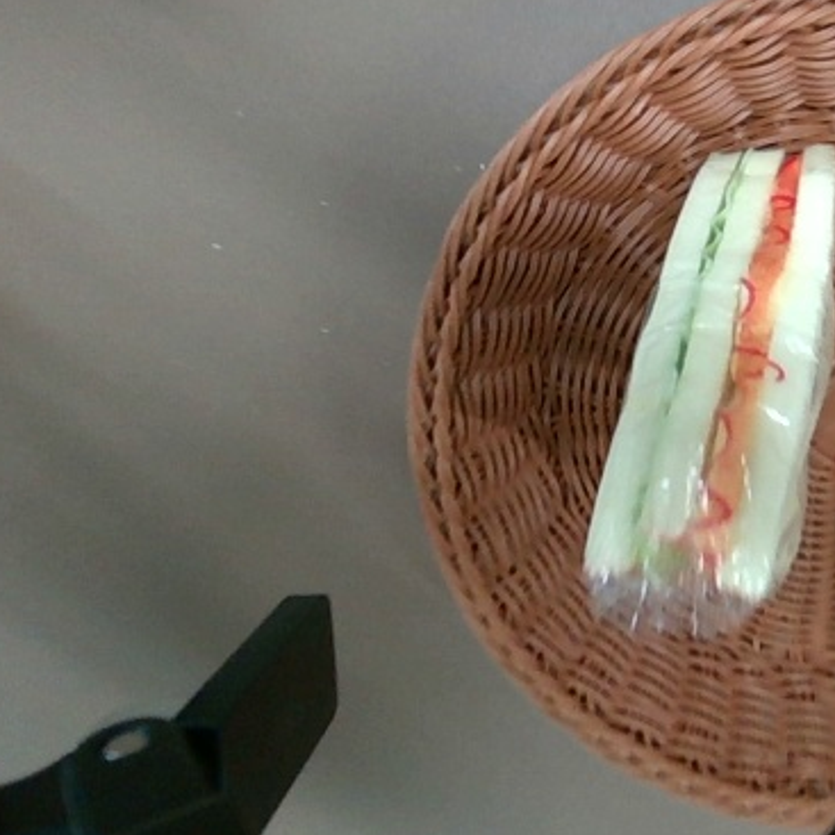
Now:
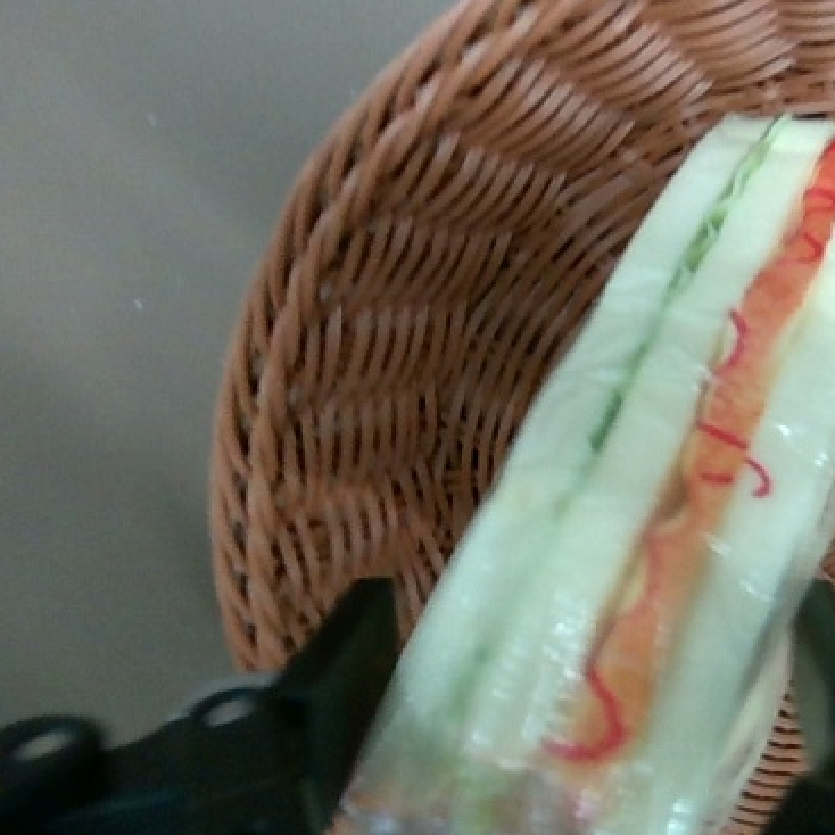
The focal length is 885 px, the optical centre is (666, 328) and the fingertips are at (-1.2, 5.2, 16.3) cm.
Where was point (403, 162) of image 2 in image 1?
[513, 212]
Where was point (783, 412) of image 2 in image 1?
[784, 332]
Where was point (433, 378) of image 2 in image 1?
[536, 352]
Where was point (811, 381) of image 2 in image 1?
[796, 312]
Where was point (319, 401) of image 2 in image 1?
[470, 373]
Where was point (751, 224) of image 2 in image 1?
[742, 223]
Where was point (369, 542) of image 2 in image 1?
[508, 467]
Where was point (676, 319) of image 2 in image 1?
[709, 289]
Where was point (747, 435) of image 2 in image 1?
[765, 348]
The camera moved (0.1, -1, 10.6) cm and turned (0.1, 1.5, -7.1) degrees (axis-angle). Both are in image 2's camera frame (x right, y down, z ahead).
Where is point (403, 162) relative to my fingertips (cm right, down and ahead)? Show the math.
Match in image 1: (513, 212)
Lens distortion: small
Corrected for the turn = (513, 212) rotated by (-0.1, -1.5, 7.1) degrees = (505, 193)
Shift in x = 505 - 403 = 102 px
Pixels from centre = 505 - 666 = -161 px
Depth = (focal length · move right - pixels from centre · move ahead) / shift = (885 · 0.1 - (-161) · 10.6) / 102 = (88.5 - (-1706.6)) / 102 = 1795.1 / 102 = 17.6 cm
Right of the camera = (x - centre x) · depth / focal length = (403 - 666) · 17.6 / 885 = -5.2 cm
Down from the camera = (y - centre y) · depth / focal length = (162 - 328) · 17.6 / 885 = -3.3 cm
From the fingertips = (right, down, depth) - fingertips = (-5.2, -3.3, 17.6) - (-1.2, 5.2, 16.3) = (-4.0, -8.5, 1.3) cm
Would closing now pinch that exact spot? no
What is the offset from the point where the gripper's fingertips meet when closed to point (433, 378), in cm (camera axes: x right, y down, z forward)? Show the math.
Match in image 1: (536, 352)
Lens distortion: small
Corrected for the turn = (536, 352) rotated by (-0.1, -1.5, 7.1) degrees = (510, 336)
Shift in x = 510 - 433 = 77 px
Pixels from centre = 510 - 666 = -156 px
Depth = (focal length · move right - pixels from centre · move ahead) / shift = (885 · 0.1 - (-156) · 10.6) / 77 = (88.5 - (-1653.6)) / 77 = 1742.1 / 77 = 22.6 cm
Right of the camera = (x - centre x) · depth / focal length = (433 - 666) · 22.6 / 885 = -6.0 cm
Down from the camera = (y - centre y) · depth / focal length = (378 - 328) · 22.6 / 885 = 1.3 cm
From the fingertips = (right, down, depth) - fingertips = (-6.0, 1.3, 22.6) - (-1.2, 5.2, 16.3) = (-4.8, -3.9, 6.3) cm
Would closing now pinch that exact spot? no
